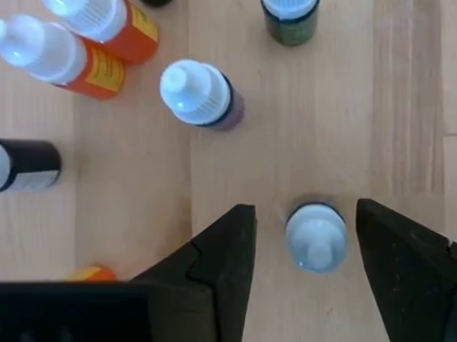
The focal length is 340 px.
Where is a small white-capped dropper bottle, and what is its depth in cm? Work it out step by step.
Pixel: (37, 46)
Edge pixels: (40, 79), (65, 29)
Size in the image = sqrt((65 - 40)^2 + (79 - 29)^2) = 56 px
Physical size ≈ 1.6 cm
Depth = focal length * physical size / size in the image = 340 * 1.6 / 56 = 9.7 cm
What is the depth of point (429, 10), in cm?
12.1
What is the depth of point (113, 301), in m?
0.035
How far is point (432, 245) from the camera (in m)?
0.073
